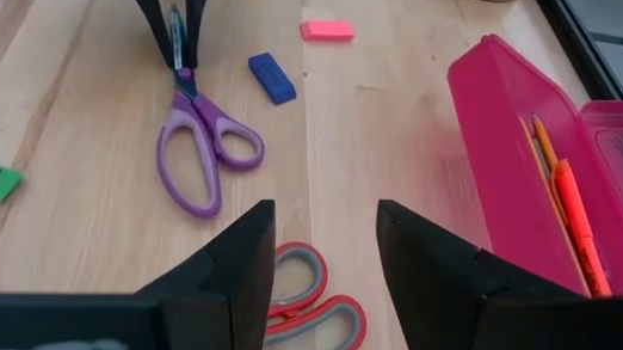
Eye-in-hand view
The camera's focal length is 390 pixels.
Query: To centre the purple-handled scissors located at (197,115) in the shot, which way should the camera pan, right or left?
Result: Left.
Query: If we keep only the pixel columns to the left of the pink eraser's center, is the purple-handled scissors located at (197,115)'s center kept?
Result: Yes.
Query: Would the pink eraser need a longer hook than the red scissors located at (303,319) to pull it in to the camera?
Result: Yes.
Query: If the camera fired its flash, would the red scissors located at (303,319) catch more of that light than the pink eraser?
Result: Yes.
